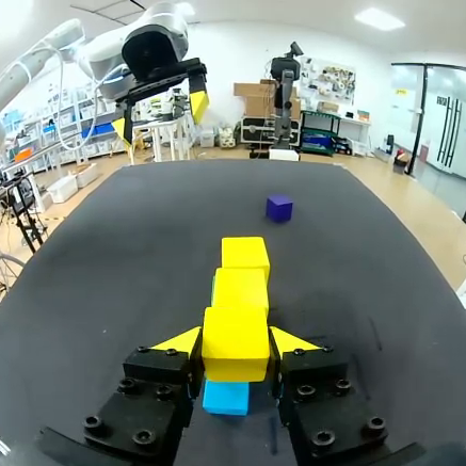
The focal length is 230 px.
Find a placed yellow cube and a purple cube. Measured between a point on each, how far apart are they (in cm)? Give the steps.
Placed yellow cube: pixel (238, 287), depth ≈ 11.9 cm
Purple cube: pixel (280, 207), depth ≈ 33.2 cm
Difference in the image plane ≈ 10.1 cm
Depth difference = 33.2 - 11.9 = 21.3 cm
Straight-line distance = √(difference in the image plane² + depth difference²) = √(10.1² + 21.3²) = 23.6 cm
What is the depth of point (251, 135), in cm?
328.0
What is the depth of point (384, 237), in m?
0.322
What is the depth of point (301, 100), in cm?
326.1
